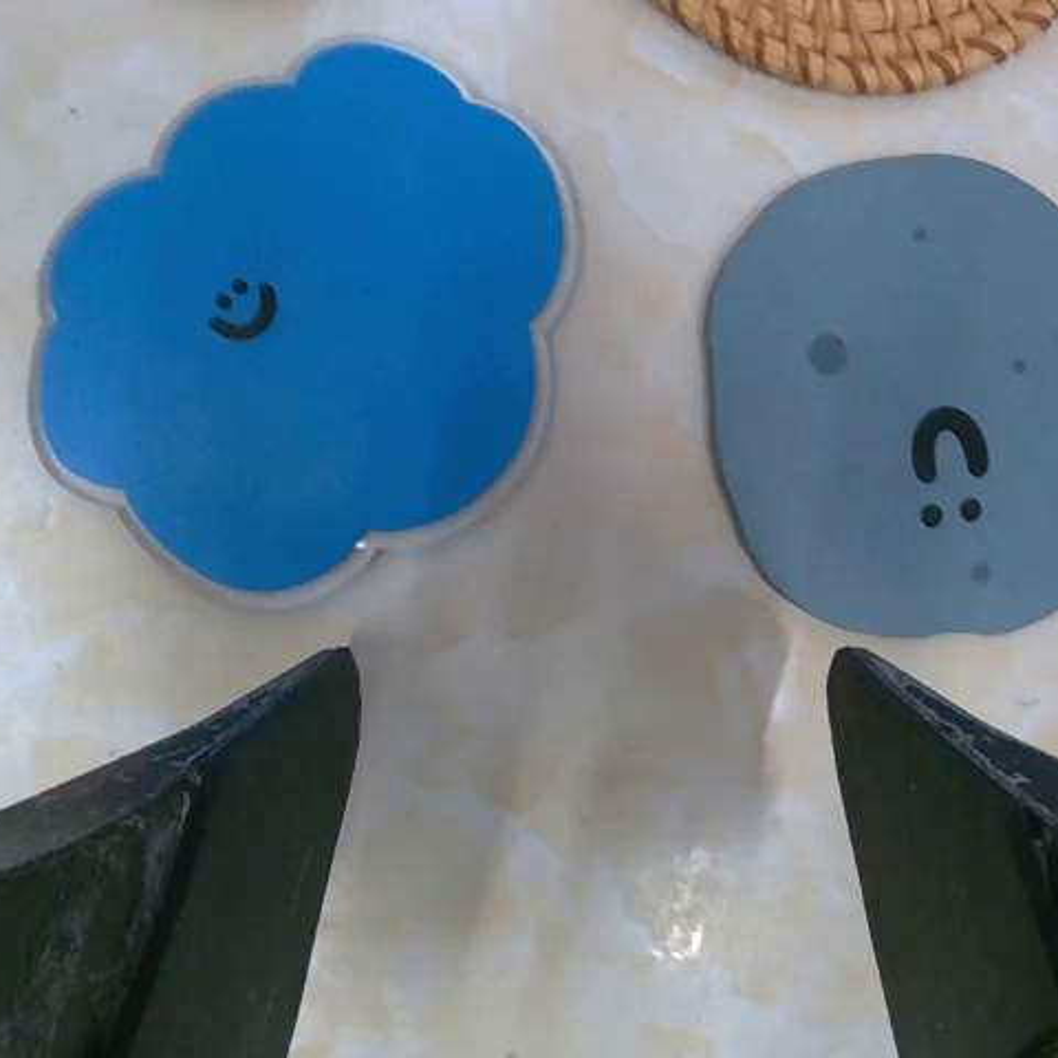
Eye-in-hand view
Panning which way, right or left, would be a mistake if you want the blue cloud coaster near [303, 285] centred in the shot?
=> right
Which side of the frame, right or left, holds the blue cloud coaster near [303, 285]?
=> left
